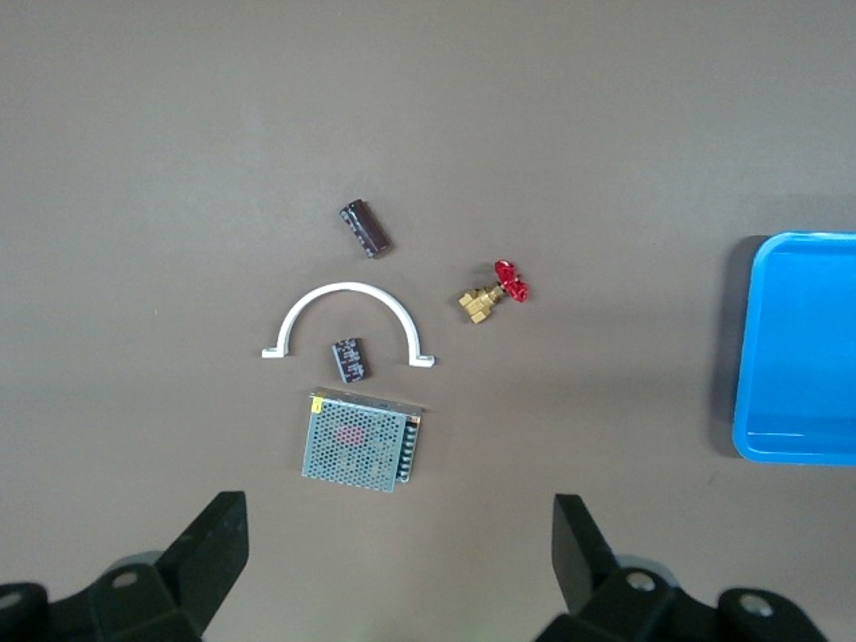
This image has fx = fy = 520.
fingertip approach distance the white curved clamp = 43cm
